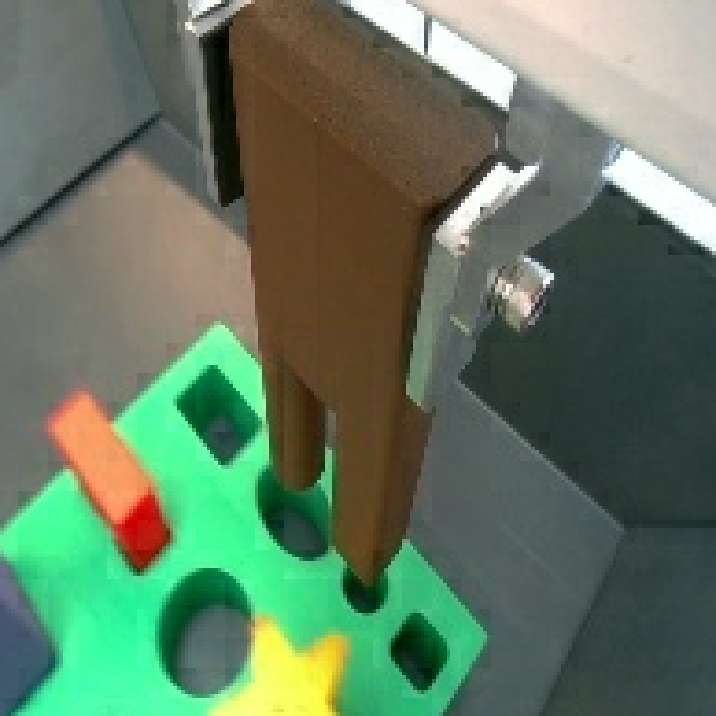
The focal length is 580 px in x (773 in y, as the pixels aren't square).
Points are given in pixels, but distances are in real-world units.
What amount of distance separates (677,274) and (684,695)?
0.17m

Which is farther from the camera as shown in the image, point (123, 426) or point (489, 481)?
point (489, 481)

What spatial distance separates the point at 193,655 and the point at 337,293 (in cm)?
26.5

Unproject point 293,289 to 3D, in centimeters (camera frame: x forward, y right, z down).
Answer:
(16.0, -1.8, -1.4)

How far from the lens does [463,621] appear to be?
1.064 feet

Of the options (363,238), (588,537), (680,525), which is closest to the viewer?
(363,238)

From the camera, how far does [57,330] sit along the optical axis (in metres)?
0.44

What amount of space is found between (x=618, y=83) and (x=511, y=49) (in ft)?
0.05

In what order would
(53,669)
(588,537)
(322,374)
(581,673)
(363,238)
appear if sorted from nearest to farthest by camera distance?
(363,238)
(322,374)
(53,669)
(581,673)
(588,537)

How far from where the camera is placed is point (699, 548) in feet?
1.20

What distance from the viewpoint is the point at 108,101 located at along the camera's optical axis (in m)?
0.53

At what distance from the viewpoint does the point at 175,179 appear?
1.726 ft

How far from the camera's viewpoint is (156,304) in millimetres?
462

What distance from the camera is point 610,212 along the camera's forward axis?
13.10 inches

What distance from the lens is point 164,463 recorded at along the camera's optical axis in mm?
348

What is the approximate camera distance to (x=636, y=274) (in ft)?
1.11

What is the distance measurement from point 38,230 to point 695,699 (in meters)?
0.53

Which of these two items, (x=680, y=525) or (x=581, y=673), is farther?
(x=680, y=525)

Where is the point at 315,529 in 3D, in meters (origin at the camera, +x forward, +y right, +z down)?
(0.386, -0.029, 0.087)

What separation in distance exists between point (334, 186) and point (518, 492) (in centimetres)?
33.1

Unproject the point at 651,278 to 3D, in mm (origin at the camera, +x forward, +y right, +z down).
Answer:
(334, 161, -33)

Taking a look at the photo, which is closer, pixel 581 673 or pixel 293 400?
pixel 293 400

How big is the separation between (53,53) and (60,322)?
0.652ft
